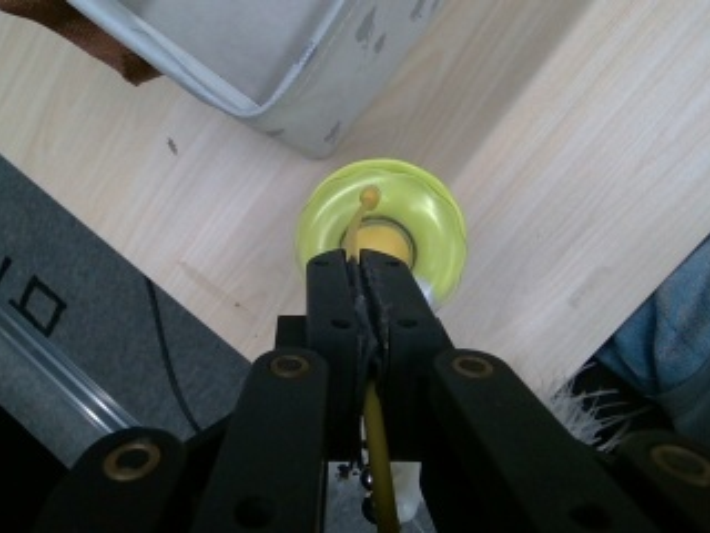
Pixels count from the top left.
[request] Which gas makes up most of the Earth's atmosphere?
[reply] Nitrogen makes up most of the Earth's atmosphere.
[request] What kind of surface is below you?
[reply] It is a pale surface with a wood-grain look.
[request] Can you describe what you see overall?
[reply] My black gripper is holding a thin yellow stick with a rounded tip over a round, yellow-green object on a pale wooden surface. A grey container with darker marks sits at the top, with something brown beside it. Dark grey flooring shows on the left, and blue fabric is at the right edge.
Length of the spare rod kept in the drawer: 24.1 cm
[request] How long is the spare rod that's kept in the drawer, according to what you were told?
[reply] 24.1 cm
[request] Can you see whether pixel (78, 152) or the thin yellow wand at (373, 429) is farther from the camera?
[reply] pixel (78, 152)
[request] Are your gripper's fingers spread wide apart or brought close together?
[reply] My gripper's fingers are brought close together.
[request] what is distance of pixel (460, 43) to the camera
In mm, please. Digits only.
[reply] 377
